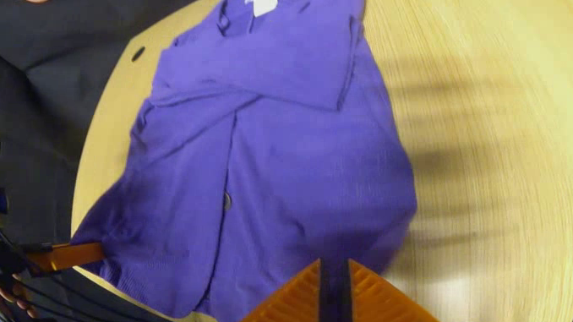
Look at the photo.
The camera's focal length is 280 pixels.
The range from the camera to the surface at (493, 117) is 19.8 cm.
In terms of distance to the camera, between the wooden table located at (544, 123) and the surface at (494, 30) the larger belongs to the surface at (494, 30).
Comparing the surface at (402, 277) with the purple garment located at (273, 139), the object at greater depth is the purple garment located at (273, 139).
Out of the surface at (282, 293) and the surface at (319, 237), closest to the camera is the surface at (282, 293).
